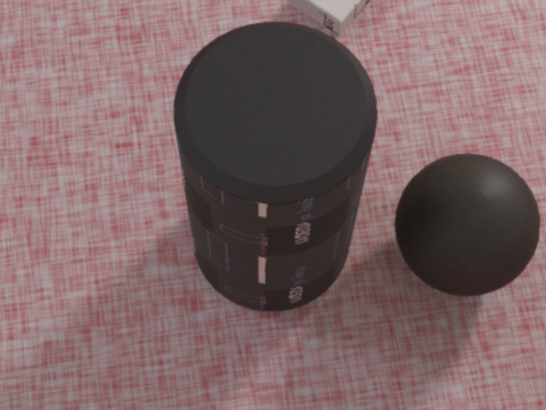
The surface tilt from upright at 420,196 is 40°.
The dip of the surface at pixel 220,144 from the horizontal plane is 0°.
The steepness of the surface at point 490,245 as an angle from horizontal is 37°.
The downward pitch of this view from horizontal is 67°.
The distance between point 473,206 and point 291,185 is 10 cm.
